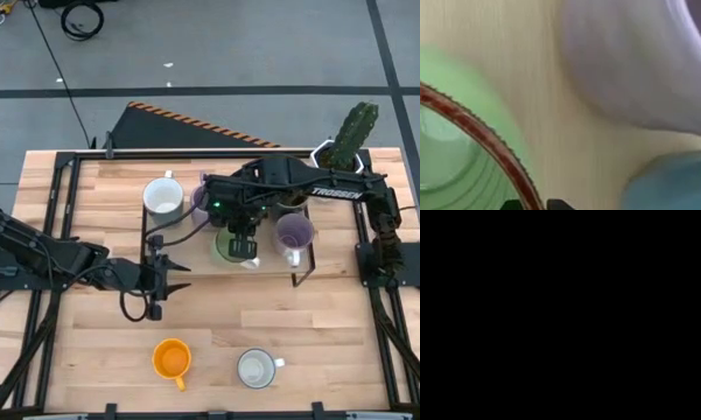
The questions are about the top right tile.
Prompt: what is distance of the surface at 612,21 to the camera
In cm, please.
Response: 13.5cm

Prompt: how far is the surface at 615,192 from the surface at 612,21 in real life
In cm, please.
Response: 9.6cm

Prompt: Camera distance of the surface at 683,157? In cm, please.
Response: 19.5cm

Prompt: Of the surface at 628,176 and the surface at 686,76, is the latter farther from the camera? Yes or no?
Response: no

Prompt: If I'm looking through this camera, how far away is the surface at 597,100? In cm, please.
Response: 19.4cm

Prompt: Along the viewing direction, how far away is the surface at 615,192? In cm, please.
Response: 20.5cm

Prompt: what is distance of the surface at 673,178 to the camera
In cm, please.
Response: 17.7cm

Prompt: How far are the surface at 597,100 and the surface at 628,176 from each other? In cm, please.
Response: 4.0cm

